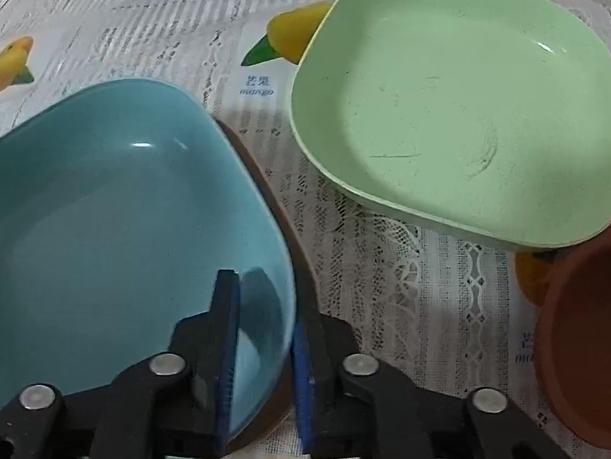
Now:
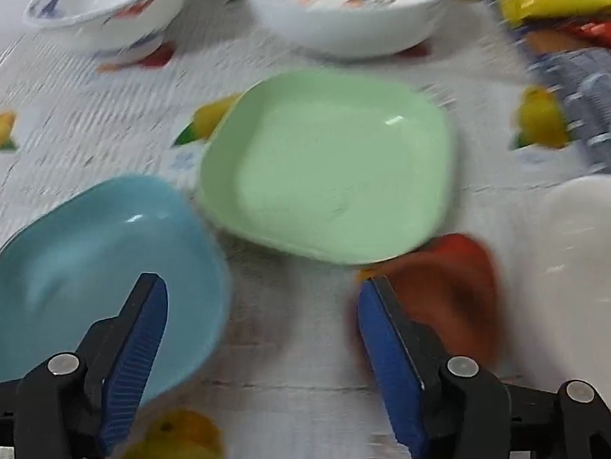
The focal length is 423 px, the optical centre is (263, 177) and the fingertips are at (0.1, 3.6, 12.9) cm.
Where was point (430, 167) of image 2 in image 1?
[594, 109]
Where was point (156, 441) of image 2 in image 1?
out of view
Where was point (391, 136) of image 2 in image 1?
[535, 63]
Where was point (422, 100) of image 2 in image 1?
[570, 20]
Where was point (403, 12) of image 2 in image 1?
out of view
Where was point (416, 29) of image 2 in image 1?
out of view
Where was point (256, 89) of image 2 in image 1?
out of view
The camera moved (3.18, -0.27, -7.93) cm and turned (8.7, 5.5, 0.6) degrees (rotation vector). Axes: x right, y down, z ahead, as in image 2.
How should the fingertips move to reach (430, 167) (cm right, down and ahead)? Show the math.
In image 1: (594, 109)
Lens distortion: too large to triangulate
Depth ≈ 25.7 cm
Right of the camera ≈ 10.7 cm
Down from the camera ≈ -0.6 cm
Offset = (right, down, depth) - fingertips = (10.7, -0.6, 25.7) - (0.1, 3.6, 12.9) = (10.6, -4.2, 12.8) cm
Would closing now pinch that exact spot? no
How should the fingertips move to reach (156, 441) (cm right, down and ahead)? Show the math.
In image 1: out of view, so can't triangulate
Depth ≈ 16.9 cm
Right of the camera ≈ -5.1 cm
Down from the camera ≈ 12.6 cm
Offset = (right, down, depth) - fingertips = (-5.1, 12.6, 16.9) - (0.1, 3.6, 12.9) = (-5.2, 9.0, 4.0) cm
Would closing now pinch that exact spot? no
